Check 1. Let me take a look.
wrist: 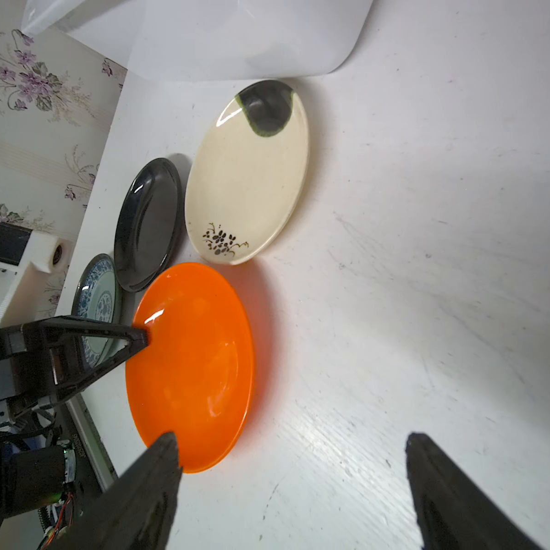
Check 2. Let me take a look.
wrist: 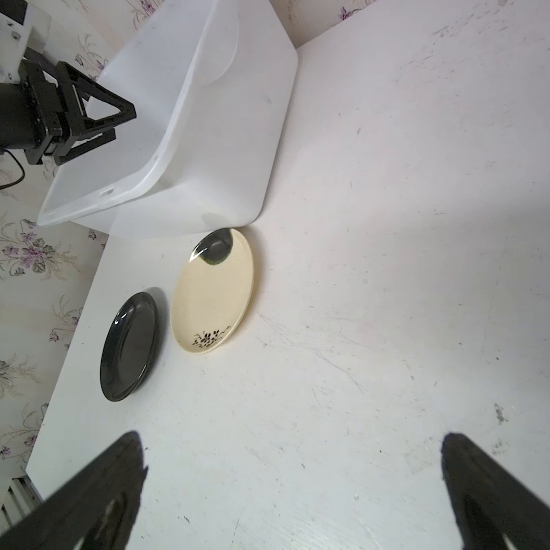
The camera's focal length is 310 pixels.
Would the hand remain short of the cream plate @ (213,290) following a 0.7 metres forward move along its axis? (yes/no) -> no
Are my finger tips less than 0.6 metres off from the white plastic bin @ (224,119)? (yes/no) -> yes
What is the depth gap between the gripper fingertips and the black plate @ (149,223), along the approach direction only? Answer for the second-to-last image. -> around 0.302 metres
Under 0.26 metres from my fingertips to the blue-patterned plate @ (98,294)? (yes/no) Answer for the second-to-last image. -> no
